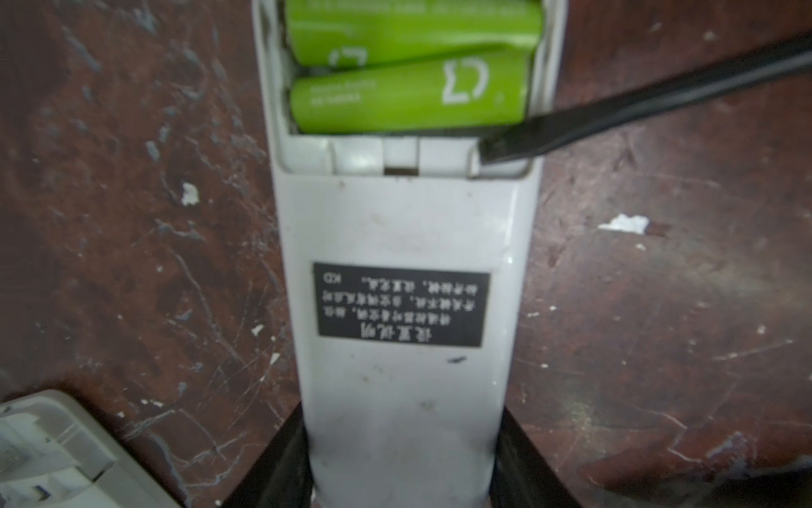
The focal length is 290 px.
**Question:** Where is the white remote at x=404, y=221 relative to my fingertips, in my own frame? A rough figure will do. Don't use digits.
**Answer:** Right one millimetre, up sixty-eight millimetres, back ten millimetres

